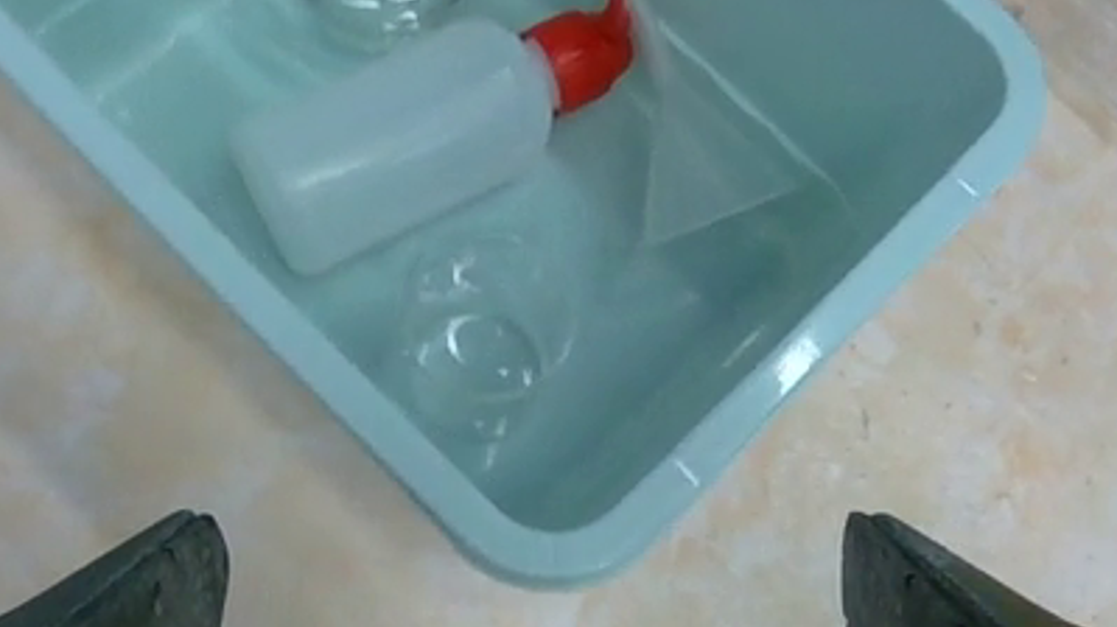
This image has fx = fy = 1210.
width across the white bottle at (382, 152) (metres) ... 0.059
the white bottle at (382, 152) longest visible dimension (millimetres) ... 150
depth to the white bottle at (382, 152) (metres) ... 0.410
